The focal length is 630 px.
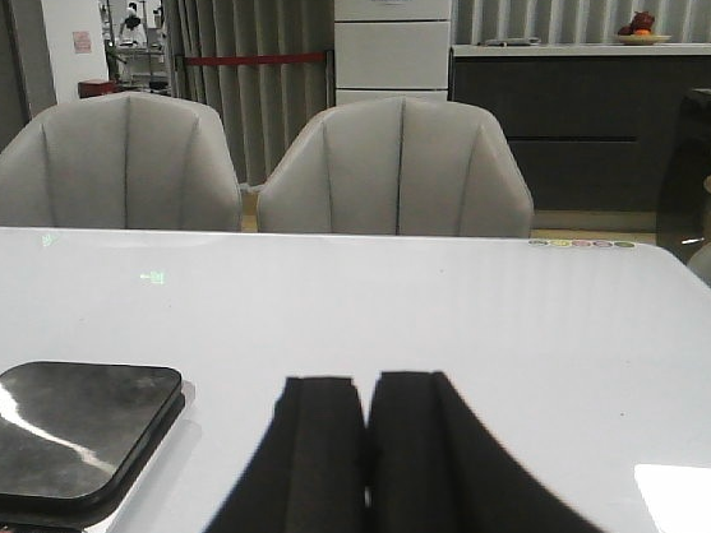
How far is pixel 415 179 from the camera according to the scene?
115.4 cm

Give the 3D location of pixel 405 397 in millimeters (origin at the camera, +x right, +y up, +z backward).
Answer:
(9, -24, -117)

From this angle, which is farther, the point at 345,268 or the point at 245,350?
the point at 345,268

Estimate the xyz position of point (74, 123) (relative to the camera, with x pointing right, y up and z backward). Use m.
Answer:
(-0.531, 0.272, -1.187)

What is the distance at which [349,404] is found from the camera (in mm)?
110

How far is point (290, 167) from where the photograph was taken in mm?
1121

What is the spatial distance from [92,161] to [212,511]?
3.215ft

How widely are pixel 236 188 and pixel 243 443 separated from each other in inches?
28.51

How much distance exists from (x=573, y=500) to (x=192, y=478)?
0.786ft

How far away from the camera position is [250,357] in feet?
1.848

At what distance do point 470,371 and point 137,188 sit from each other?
881mm

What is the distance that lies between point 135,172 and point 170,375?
0.840 m

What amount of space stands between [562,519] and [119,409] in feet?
1.288

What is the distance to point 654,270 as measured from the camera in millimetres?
746

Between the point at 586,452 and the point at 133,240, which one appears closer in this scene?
the point at 586,452

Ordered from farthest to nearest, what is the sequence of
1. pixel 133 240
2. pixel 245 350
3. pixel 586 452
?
1. pixel 133 240
2. pixel 245 350
3. pixel 586 452

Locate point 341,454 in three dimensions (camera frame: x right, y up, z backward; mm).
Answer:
(-2, -28, -94)

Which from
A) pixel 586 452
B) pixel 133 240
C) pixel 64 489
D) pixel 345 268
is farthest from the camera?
pixel 133 240

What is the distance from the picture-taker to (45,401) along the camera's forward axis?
1.417ft

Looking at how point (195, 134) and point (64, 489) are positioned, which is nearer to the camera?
point (64, 489)

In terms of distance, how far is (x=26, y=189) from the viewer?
114.6cm

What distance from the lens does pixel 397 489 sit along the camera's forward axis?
0.299 feet

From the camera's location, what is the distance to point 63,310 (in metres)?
0.662
